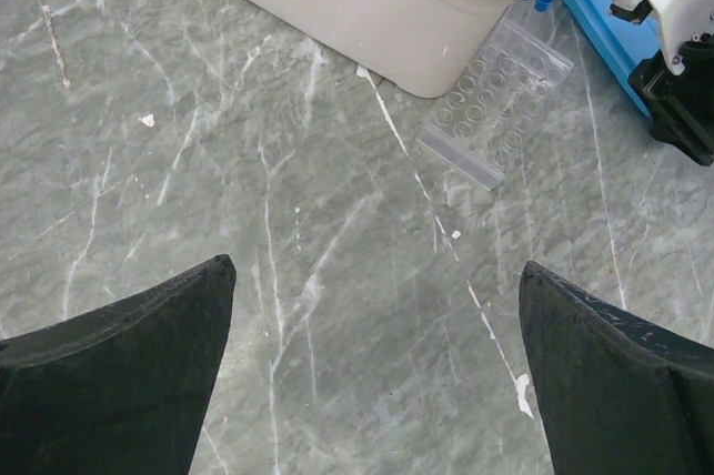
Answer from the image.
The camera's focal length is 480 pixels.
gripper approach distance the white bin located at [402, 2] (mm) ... 219
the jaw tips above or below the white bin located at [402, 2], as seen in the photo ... below
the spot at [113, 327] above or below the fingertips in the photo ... below
